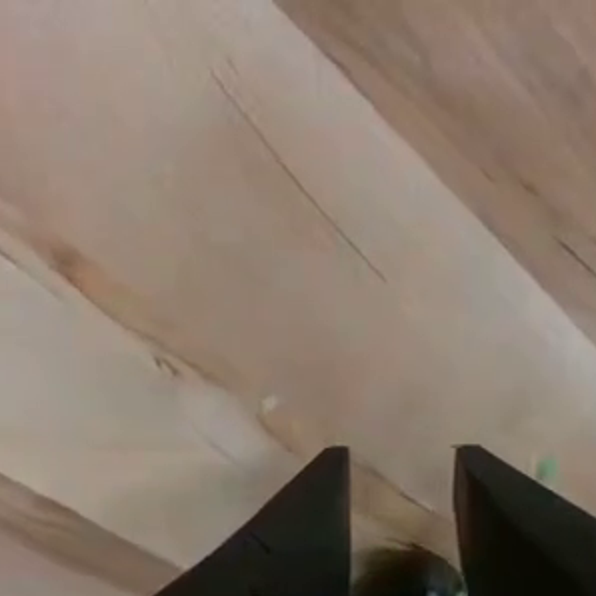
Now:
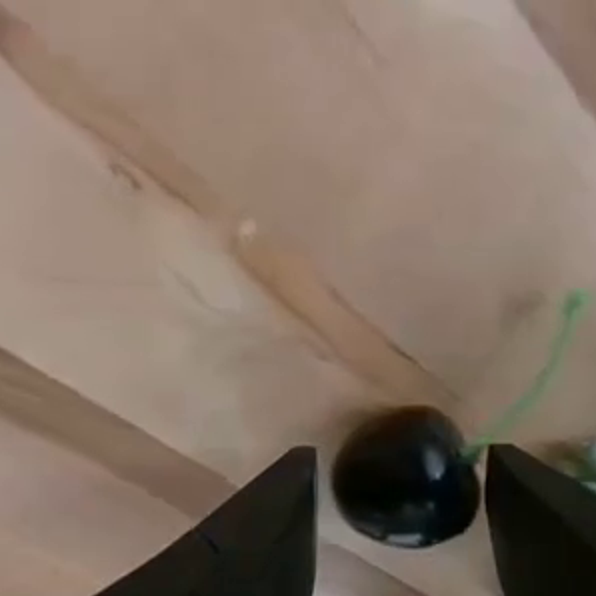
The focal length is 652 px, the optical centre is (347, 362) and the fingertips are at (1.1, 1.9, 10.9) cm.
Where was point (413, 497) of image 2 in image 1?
out of view
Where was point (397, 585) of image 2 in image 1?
out of view
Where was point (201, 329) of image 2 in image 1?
[228, 481]
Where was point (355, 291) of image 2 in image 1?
[364, 447]
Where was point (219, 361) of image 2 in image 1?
[244, 507]
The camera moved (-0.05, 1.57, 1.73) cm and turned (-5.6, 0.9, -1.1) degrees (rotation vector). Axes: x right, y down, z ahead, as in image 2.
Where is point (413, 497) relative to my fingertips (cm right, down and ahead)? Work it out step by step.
In image 1: out of view, so can't triangulate
Depth ≈ 11.2 cm
Right of the camera = (x - centre x) * depth / focal length = (413 - 347) * 11.2 / 652 = 1.1 cm
Down from the camera = (y - centre y) * depth / focal length = (497 - 362) * 11.2 / 652 = 2.3 cm
Offset = (right, down, depth) - fingertips = (1.1, 2.3, 11.2) - (1.1, 1.9, 10.9) = (0.0, 0.4, 0.3) cm
Between the fingers? yes
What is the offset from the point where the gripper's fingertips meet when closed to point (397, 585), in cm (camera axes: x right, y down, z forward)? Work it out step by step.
In image 1: out of view, so can't triangulate
Depth ≈ 15.5 cm
Right of the camera = (x - centre x) * depth / focal length = (397 - 347) * 15.5 / 652 = 1.2 cm
Down from the camera = (y - centre y) * depth / focal length = (585 - 362) * 15.5 / 652 = 5.3 cm
Offset = (right, down, depth) - fingertips = (1.2, 5.3, 15.5) - (1.1, 1.9, 10.9) = (0.1, 3.4, 4.6) cm
Between the fingers? no
